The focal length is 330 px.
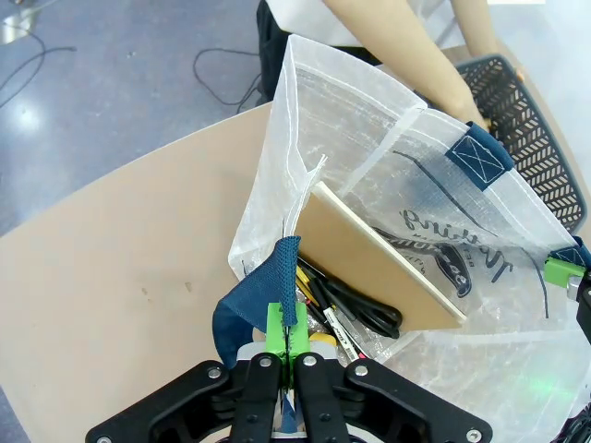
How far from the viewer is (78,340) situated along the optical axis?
0.377 metres

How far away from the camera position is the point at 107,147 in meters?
1.274

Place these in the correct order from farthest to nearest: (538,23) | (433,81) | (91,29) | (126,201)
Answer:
(91,29) > (538,23) > (126,201) > (433,81)

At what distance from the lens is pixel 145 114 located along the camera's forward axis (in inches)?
52.11

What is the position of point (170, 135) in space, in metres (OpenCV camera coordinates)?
(-0.499, -0.395, 1.320)

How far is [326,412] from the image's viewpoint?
0.080 metres

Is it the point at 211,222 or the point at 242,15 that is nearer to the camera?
the point at 211,222

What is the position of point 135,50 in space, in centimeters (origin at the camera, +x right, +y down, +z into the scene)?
(-76.4, -89.0, 138.5)

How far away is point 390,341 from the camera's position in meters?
0.418

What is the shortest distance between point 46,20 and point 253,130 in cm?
204.2

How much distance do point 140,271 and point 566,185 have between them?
61.5 centimetres

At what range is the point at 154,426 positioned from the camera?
74mm

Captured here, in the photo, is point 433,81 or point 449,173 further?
point 433,81

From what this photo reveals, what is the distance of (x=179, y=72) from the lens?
1.386 m

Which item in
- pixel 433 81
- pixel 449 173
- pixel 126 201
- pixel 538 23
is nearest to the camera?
pixel 449 173

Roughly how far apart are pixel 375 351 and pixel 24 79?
202.7 cm

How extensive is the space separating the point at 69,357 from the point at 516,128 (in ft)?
2.432

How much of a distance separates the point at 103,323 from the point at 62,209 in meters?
0.174

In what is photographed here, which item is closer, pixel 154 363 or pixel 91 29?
pixel 154 363

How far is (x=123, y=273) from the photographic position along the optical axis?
40.4 centimetres

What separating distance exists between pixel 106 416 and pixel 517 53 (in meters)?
1.713

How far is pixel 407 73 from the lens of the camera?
35.1cm

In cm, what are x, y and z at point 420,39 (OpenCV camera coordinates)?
(15.3, -22.0, 32.5)
